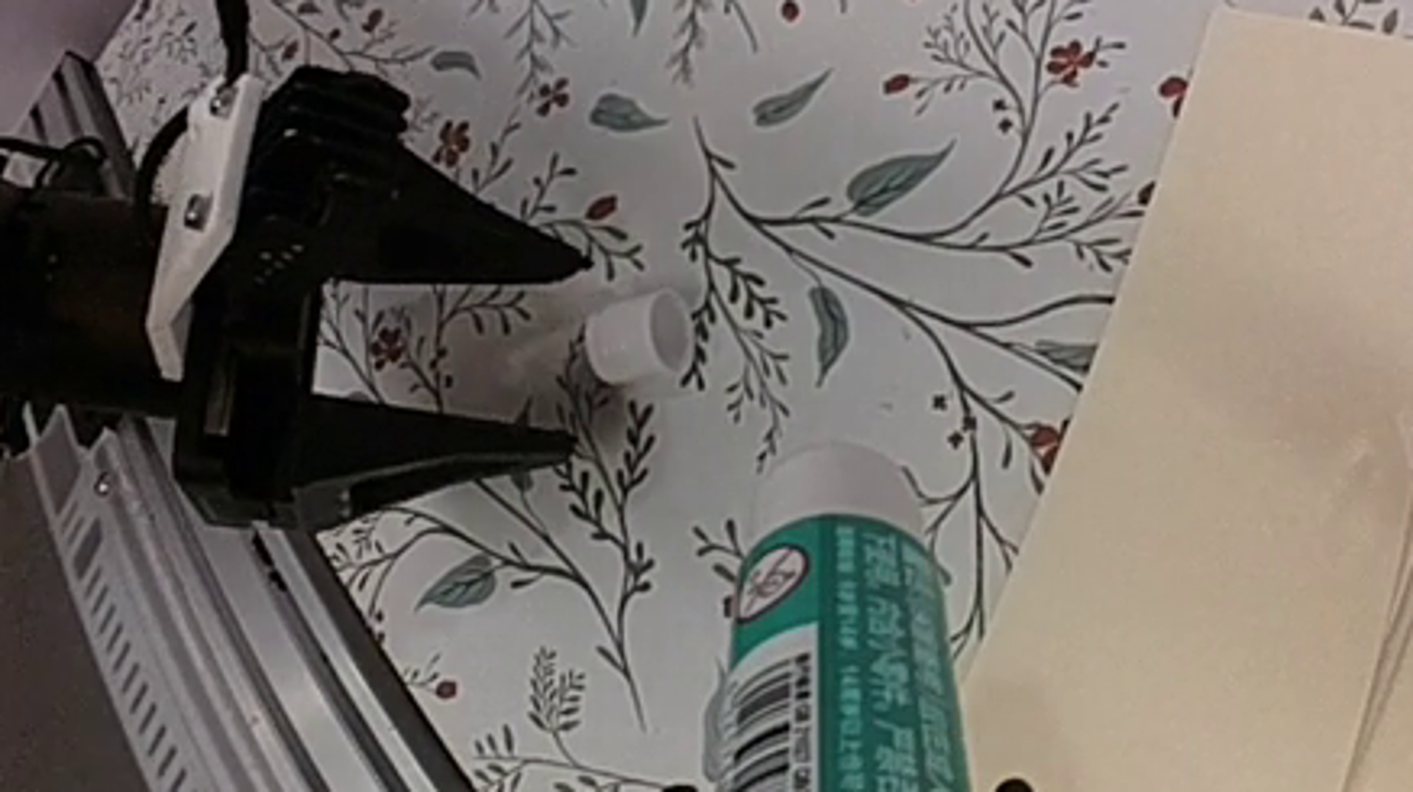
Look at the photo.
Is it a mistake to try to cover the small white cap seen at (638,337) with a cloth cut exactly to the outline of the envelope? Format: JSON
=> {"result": "no"}
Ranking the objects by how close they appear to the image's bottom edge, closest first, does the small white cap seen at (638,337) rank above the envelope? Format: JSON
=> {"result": "no"}
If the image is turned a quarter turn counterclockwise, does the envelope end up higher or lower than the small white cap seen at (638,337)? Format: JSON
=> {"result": "higher"}
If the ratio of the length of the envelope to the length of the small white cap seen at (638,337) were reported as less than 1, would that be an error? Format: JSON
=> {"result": "yes"}
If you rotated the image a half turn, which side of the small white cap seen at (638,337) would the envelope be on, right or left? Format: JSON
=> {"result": "left"}
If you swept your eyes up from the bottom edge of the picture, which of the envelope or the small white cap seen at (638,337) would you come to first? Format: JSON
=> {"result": "the envelope"}
